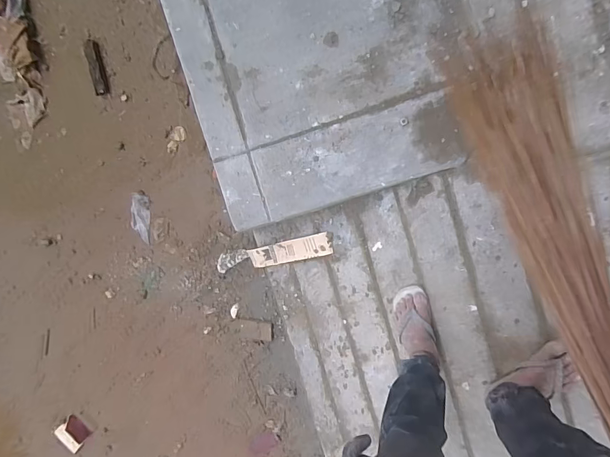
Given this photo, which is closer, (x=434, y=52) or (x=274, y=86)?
(x=434, y=52)

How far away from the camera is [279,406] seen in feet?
4.170

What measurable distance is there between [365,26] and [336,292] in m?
0.705

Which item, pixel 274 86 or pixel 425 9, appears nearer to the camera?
pixel 425 9

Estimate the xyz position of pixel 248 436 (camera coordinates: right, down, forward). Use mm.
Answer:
(-195, 720, 1306)

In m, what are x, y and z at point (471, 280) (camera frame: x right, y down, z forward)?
(0.412, 0.128, 0.934)

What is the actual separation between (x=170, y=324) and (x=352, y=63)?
1017 millimetres

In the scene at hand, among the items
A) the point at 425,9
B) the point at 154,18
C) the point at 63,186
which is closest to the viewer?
the point at 425,9

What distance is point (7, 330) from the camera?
143.8 centimetres

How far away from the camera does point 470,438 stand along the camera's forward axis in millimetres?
1007

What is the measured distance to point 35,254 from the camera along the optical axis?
1384mm

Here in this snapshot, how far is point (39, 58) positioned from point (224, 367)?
1228 millimetres

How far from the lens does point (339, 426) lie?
118.3cm

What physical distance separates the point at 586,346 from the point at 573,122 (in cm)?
55.5

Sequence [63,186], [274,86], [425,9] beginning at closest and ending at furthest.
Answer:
[425,9] → [274,86] → [63,186]

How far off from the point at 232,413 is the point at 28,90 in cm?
131.0

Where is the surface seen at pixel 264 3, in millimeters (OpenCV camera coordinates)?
(-103, -572, 958)

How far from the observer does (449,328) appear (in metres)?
0.980

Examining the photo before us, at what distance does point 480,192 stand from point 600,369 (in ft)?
1.747

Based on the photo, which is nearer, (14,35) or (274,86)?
(274,86)

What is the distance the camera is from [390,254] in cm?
102.3

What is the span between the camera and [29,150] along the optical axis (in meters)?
1.330

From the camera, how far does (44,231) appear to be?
1371 mm
